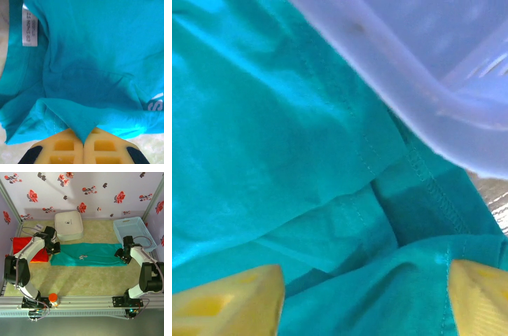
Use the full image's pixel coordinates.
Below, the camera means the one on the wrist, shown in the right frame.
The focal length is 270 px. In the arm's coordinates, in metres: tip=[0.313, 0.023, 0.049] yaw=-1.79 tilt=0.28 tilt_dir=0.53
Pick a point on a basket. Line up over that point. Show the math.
Basket: pixel (471, 84)
Spot straight below the gripper: (378, 234)
Error right in the picture ≈ 0.036 m
Error up in the picture ≈ 0.063 m
Picture right, in the arm's axes = (cos(yaw), sin(yaw)) = (cos(-1.79), sin(-1.79)) = (-0.217, -0.976)
Picture up, in the arm's axes = (-sin(yaw), cos(yaw)) = (0.976, -0.217)
Move = error right * picture right + error up * picture up = 0.036 * (-0.217, -0.976) + 0.063 * (0.976, -0.217) = (0.054, -0.049) m
Goal = tip + move = (0.313, 0.023) + (0.054, -0.049) = (0.367, -0.026) m
Length of the move = sqrt(0.054^2 + (-0.049)^2) = 0.073 m
Lined up before the move (within 0.02 m)? 0.073 >= 0.02, so no
